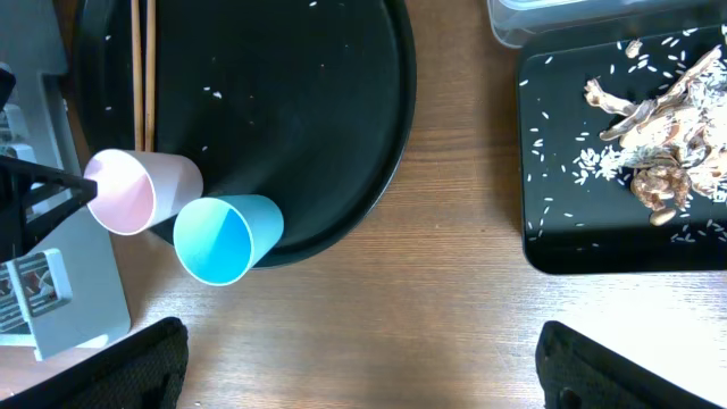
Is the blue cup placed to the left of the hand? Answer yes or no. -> yes
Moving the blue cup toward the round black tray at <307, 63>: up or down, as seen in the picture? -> up
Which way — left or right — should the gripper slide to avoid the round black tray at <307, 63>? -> right
